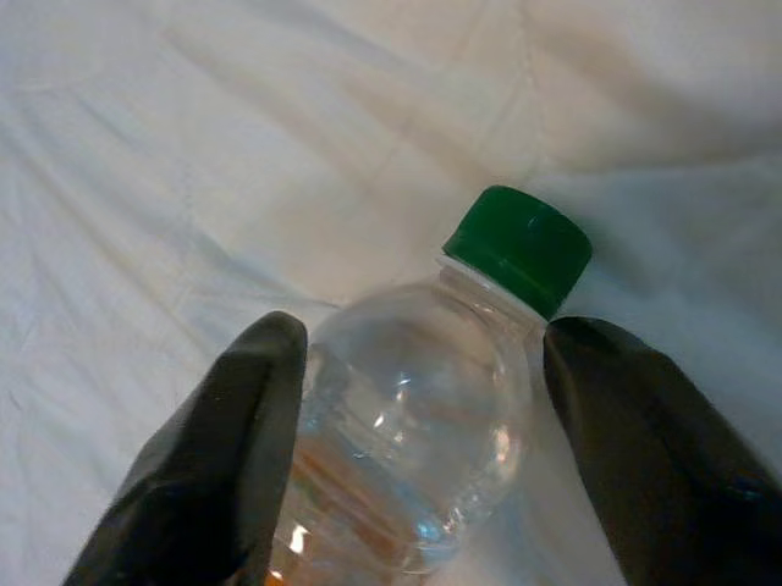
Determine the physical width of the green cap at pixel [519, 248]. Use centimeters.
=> Approx. 2 centimeters.
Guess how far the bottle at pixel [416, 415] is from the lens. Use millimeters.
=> Approx. 103 millimeters.
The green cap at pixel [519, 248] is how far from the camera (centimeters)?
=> Approx. 9 centimeters.
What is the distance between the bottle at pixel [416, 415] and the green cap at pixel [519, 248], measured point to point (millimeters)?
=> Approx. 40 millimeters.
